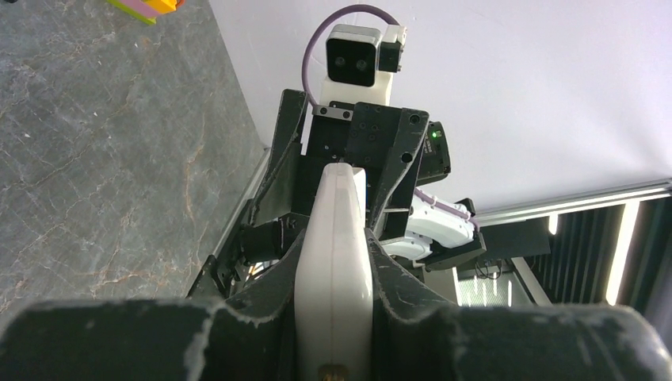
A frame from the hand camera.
Next: the spot at pixel x=365, y=34 or the spot at pixel x=301, y=56, which is closer to the camera?
the spot at pixel x=365, y=34
Please tell me the depth of the spot at pixel x=311, y=253 as seen from the camera.
7.6 cm
Measure how far the spot at pixel x=301, y=56 and the spot at pixel x=365, y=34 are from each other.
46.3 cm
Which one is closer to the lens, the spot at pixel x=643, y=211 or the spot at pixel x=261, y=94, in this image?
the spot at pixel x=261, y=94
